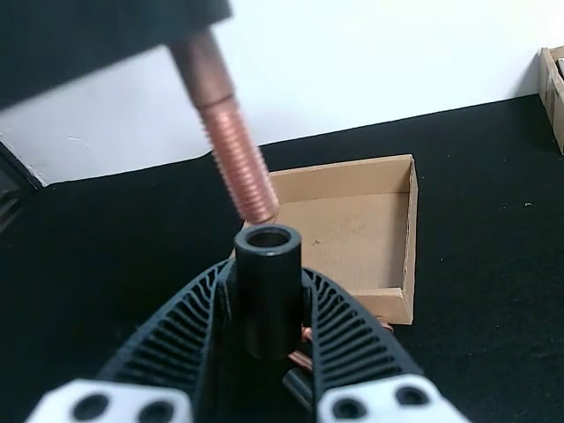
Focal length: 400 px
[INFO] length (the black sleeve near 264,282): 42 mm
[INFO] camera-to-desk near 493,230 distance: 328 mm
[INFO] the black sleeve near 264,282 width across: 19 mm
